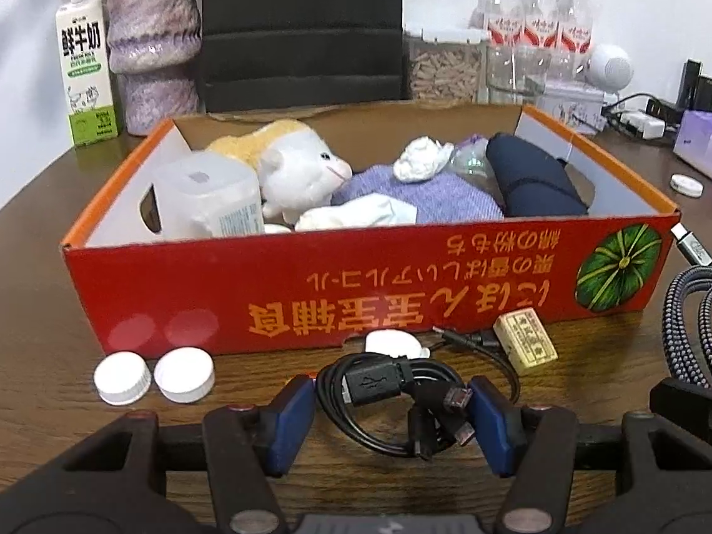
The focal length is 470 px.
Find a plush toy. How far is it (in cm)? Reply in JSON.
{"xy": [303, 166], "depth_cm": 29.8}
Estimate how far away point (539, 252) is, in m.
0.220
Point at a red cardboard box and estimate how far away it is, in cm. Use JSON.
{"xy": [334, 285], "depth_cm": 20.9}
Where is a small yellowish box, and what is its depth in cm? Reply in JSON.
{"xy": [526, 344], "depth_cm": 22.1}
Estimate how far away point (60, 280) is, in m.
0.277
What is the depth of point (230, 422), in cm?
9.3
